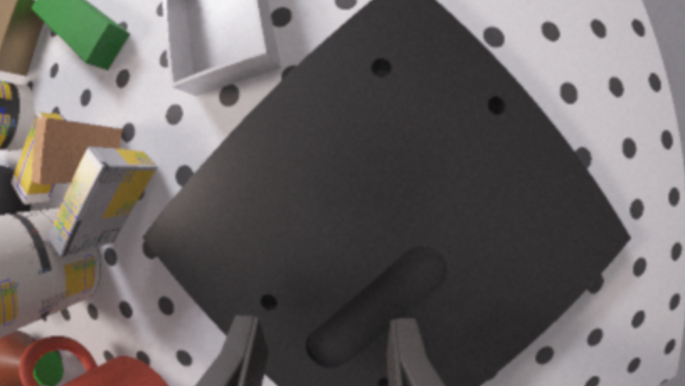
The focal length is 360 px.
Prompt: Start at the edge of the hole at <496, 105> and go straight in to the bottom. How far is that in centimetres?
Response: 1.2

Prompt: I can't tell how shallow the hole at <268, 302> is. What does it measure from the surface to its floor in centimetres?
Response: 0.8

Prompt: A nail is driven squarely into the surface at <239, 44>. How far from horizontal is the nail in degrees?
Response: 90

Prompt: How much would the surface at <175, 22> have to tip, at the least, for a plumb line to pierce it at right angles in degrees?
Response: 89

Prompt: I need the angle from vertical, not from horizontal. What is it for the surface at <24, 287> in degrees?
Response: 0

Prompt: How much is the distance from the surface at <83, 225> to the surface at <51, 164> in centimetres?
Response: 3.6

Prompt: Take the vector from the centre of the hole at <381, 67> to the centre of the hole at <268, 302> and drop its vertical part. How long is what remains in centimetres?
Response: 12.1

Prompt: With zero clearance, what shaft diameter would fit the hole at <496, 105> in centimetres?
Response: 0.9

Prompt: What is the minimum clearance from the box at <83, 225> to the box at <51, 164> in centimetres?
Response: 0.7

